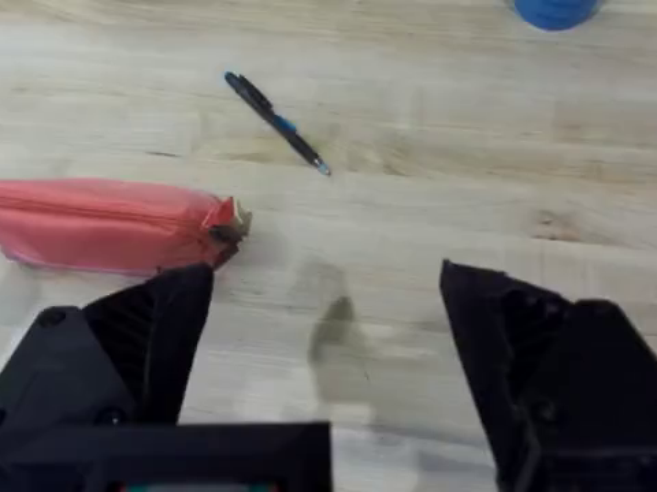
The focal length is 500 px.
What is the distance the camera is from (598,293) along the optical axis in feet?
1.398

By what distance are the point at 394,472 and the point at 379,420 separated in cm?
4.2

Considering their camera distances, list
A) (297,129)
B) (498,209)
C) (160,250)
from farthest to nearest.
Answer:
1. (297,129)
2. (498,209)
3. (160,250)

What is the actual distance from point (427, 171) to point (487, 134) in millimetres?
65

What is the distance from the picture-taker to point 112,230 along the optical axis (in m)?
0.392

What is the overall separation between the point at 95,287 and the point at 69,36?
0.271 meters

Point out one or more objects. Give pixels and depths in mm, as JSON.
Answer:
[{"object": "black pen", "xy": [277, 123], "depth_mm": 474}, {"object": "bag", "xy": [85, 223], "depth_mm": 391}]

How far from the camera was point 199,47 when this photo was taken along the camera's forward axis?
503 mm

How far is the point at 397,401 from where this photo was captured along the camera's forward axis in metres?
0.424

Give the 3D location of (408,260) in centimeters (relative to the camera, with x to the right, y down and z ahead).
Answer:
(7.1, 1.3, 44.5)

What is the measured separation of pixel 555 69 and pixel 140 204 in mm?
389

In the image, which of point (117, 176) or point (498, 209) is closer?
point (498, 209)

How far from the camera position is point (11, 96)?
0.512 metres

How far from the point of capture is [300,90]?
484mm

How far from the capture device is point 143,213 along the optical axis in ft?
1.272

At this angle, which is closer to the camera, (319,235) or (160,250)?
(160,250)

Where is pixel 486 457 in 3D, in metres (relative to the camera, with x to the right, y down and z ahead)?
(0.128, 0.172, 0.410)

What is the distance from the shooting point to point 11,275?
476 millimetres
